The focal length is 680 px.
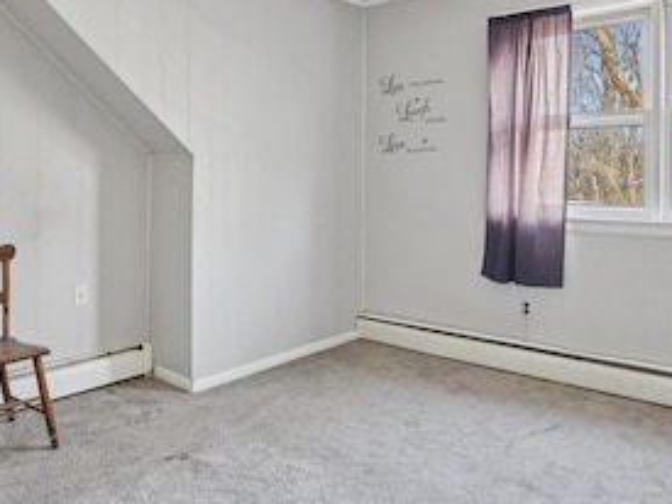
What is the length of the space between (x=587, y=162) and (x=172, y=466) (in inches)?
104

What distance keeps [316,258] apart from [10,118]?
1979 millimetres

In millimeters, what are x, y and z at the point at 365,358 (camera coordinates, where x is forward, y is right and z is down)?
(4269, 189, 636)

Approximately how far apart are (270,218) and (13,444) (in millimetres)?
1765

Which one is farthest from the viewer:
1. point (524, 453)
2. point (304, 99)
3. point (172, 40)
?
point (304, 99)

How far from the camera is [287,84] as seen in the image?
13.4 feet

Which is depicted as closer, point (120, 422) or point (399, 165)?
point (120, 422)

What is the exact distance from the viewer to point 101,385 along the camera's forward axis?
3.64m

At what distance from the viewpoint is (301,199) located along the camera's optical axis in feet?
14.0

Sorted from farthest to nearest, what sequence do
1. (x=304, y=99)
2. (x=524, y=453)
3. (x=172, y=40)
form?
(x=304, y=99) → (x=172, y=40) → (x=524, y=453)

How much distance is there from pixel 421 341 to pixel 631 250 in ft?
4.72

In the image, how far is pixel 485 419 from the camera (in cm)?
325

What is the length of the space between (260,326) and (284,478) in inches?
57.3

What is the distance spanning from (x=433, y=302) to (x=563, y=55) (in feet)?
5.60

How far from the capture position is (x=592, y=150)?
12.2ft

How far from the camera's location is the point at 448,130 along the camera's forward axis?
419 centimetres

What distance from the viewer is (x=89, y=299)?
3591 mm

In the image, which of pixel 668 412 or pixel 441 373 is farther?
pixel 441 373

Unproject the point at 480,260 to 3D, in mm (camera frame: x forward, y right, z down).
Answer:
(4133, 886, 35)

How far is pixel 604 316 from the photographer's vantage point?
3.63m

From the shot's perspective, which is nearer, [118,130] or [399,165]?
[118,130]

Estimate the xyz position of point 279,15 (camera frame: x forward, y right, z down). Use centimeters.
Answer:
(399, -34, -144)

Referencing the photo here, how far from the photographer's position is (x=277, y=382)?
381 centimetres
